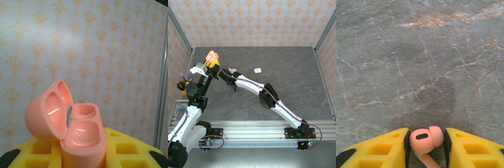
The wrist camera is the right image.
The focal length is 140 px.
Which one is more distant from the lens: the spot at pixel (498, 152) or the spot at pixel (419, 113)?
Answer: the spot at pixel (419, 113)
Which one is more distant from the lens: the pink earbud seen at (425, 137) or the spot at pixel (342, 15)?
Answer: the spot at pixel (342, 15)
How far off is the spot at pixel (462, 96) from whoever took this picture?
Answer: 0.095 m
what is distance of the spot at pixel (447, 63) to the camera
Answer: 0.098 m
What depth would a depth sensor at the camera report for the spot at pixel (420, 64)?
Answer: 0.099 m
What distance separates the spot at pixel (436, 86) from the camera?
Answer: 0.097 m
